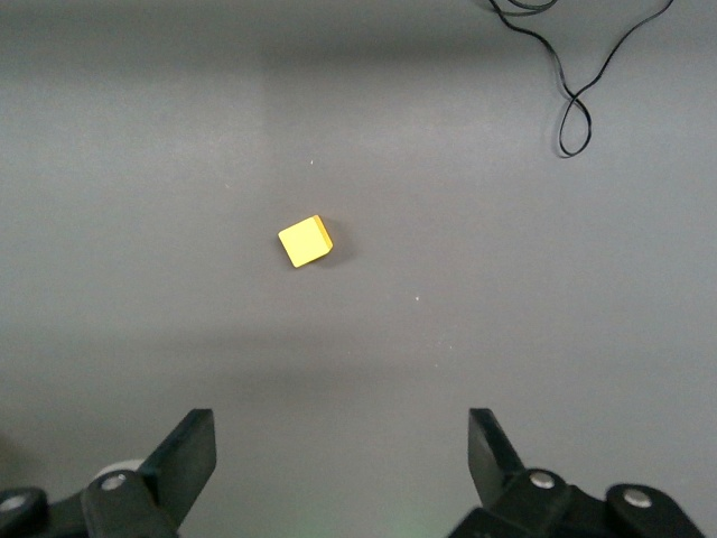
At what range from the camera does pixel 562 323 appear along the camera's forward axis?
1.991 ft

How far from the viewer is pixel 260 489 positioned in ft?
2.203

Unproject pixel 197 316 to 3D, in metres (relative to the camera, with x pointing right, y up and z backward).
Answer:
(-0.236, -0.066, -0.625)

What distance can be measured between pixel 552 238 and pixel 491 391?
235mm

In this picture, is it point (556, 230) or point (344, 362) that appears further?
point (344, 362)

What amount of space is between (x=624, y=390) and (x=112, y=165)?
79.0 centimetres

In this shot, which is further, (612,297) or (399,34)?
(612,297)

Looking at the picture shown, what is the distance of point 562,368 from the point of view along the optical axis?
619mm

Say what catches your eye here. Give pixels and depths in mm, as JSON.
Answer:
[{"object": "block", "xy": [305, 241], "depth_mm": 552}]

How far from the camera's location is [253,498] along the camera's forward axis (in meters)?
0.675

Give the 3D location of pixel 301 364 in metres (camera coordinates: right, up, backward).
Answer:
(-0.087, -0.137, -0.632)

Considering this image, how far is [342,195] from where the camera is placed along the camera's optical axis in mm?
587

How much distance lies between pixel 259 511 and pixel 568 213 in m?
0.641

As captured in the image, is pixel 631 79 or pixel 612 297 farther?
pixel 612 297

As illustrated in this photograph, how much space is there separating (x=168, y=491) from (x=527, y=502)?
0.093 m

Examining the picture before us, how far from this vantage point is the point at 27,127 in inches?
23.06

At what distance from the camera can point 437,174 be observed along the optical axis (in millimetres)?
577

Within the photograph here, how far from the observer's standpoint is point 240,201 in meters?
0.593
